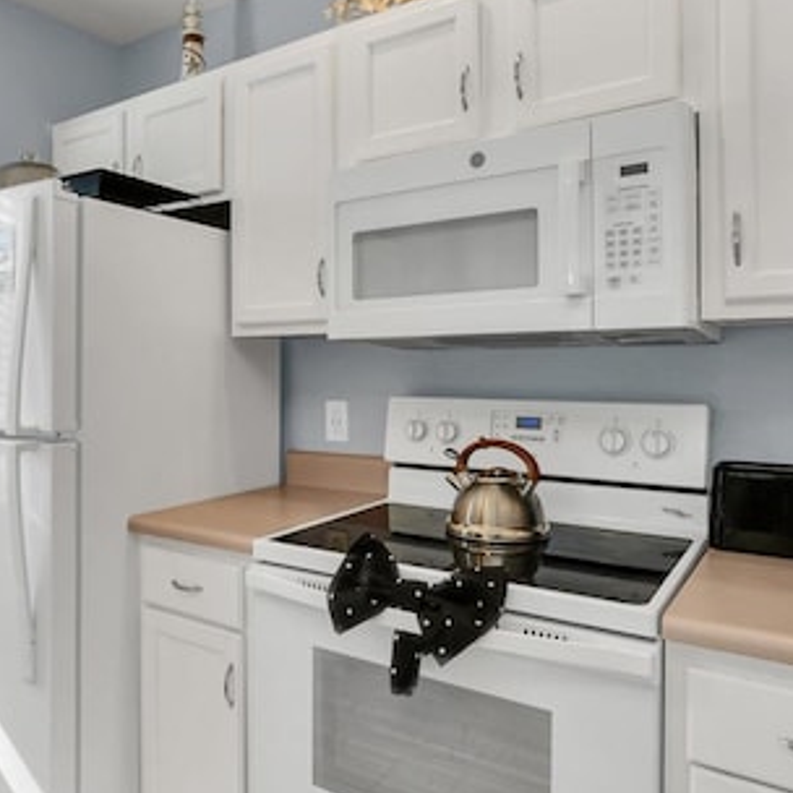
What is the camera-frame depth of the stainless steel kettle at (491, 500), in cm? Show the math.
Edges: (507, 439), (507, 579)
Physical span across the view ≈ 30.2 cm
Apparent span = 579 - 439 = 140 px
Focal length ≈ 760 px
Distance from the camera = focal length · physical span / apparent span = 760 · 30.2 / 140 = 163.9 cm
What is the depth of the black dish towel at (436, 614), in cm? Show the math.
Edges: (390, 688), (506, 577)
Physical span across the view ≈ 29.1 cm
Apparent span = √((506 - 390)² + (688 - 577)²) = 161 px
Distance from the camera = focal length · physical span / apparent span = 760 · 29.1 / 161 = 137.4 cm
